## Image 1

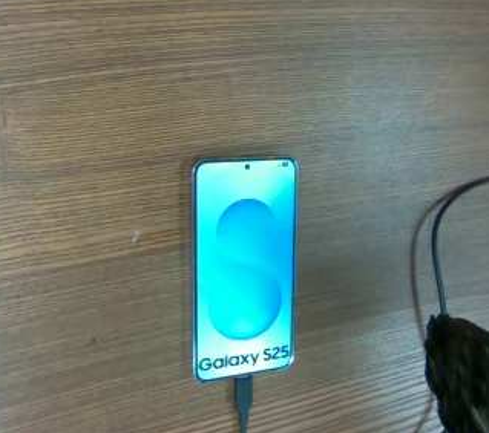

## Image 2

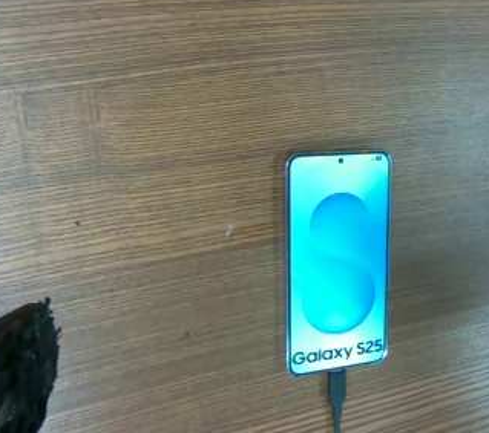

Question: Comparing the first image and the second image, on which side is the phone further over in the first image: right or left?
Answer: Left.

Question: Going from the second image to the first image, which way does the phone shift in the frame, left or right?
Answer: Left.

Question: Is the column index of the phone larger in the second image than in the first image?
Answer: Yes.

